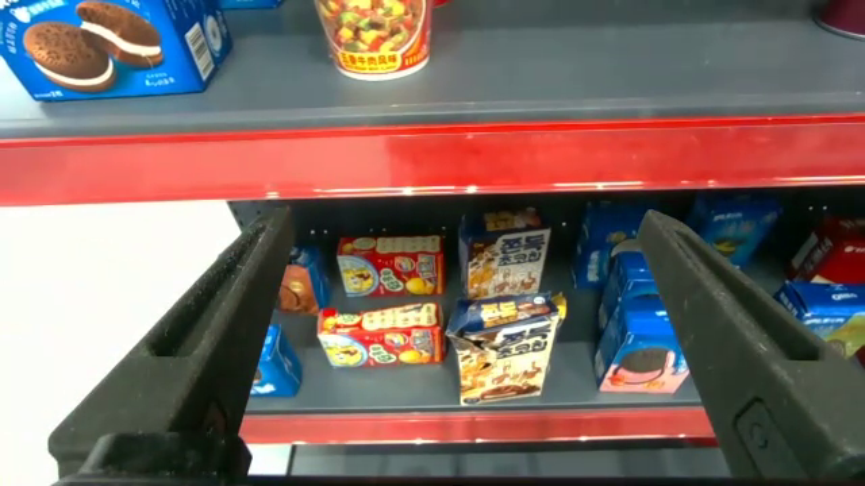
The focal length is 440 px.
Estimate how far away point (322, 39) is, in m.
0.328
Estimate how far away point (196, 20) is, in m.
0.278
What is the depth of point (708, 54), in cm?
30.4
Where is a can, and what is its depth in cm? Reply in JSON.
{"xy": [376, 29], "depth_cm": 26.8}
